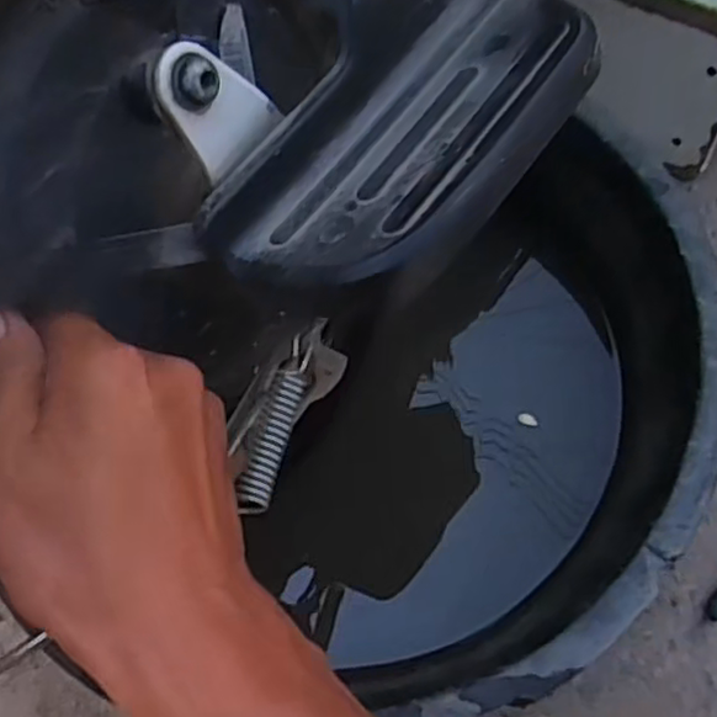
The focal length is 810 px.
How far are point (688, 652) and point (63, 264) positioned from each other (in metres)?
0.46

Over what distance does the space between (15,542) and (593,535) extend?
0.32m

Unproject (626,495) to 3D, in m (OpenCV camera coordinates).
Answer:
(0.154, 0.078, 0.466)

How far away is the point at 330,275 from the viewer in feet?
0.95

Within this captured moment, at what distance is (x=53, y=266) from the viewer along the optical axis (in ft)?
0.94

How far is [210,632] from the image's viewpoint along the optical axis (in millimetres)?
243

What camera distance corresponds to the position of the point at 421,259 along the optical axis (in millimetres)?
287

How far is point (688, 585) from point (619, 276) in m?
0.21

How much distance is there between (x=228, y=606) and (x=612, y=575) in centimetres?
24.0

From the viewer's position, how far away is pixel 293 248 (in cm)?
29.9

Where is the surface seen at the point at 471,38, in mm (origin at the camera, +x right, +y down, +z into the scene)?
(48, -136, 339)

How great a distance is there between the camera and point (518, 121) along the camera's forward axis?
11.84 inches

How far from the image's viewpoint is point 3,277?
0.28 meters

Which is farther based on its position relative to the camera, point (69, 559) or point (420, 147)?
point (420, 147)

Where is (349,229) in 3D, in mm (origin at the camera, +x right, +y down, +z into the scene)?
(-3, -47, 294)

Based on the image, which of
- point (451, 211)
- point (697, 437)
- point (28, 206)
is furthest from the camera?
point (697, 437)

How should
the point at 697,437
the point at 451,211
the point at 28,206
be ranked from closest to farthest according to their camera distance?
the point at 451,211, the point at 28,206, the point at 697,437

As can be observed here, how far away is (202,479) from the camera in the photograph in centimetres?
27.7

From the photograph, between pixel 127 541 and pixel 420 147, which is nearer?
pixel 127 541

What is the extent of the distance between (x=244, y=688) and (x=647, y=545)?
25.9cm

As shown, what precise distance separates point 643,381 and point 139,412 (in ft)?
1.14

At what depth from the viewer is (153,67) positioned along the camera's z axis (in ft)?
0.90

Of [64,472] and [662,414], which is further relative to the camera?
[662,414]
